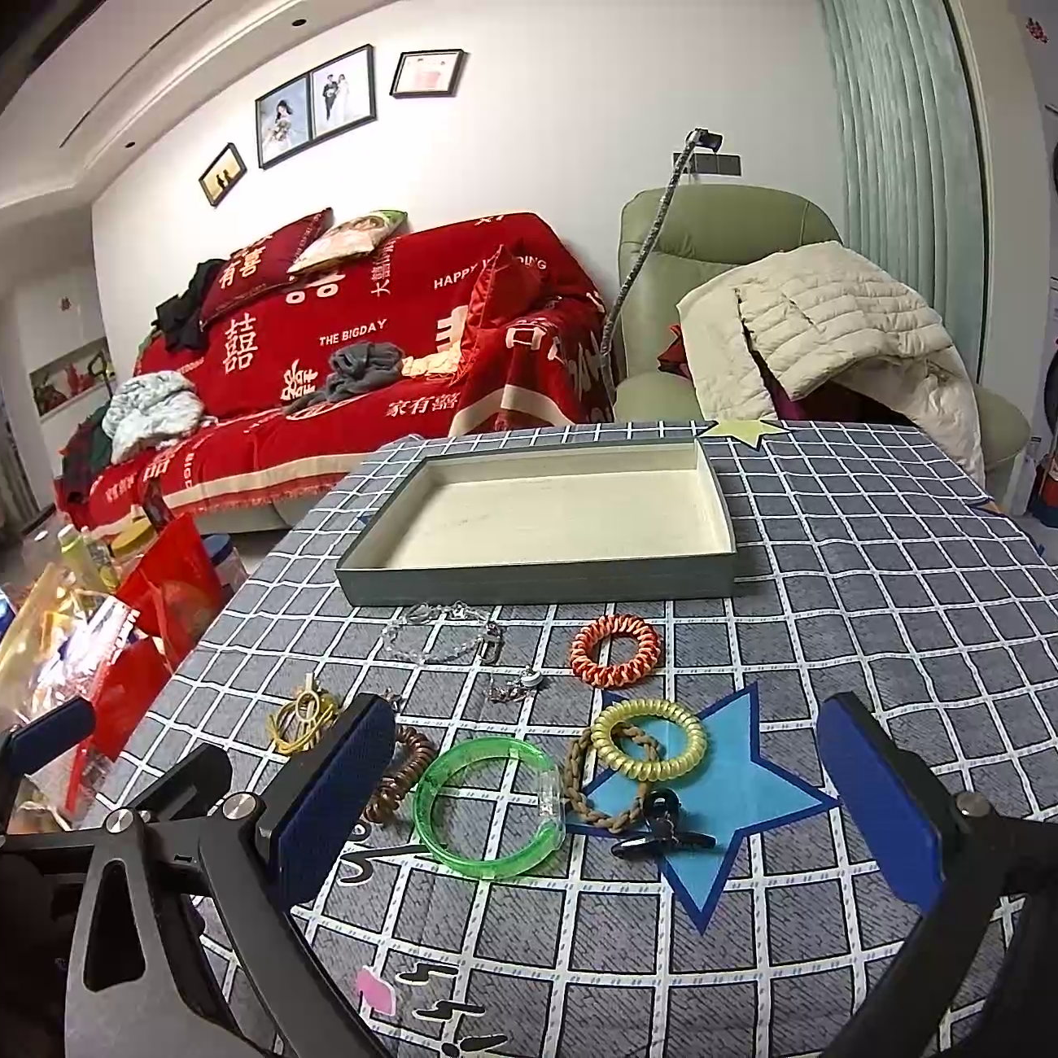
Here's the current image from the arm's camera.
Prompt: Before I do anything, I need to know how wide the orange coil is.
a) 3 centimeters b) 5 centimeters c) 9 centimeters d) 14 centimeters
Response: b)

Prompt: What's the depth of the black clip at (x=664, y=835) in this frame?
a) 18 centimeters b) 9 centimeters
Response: a)

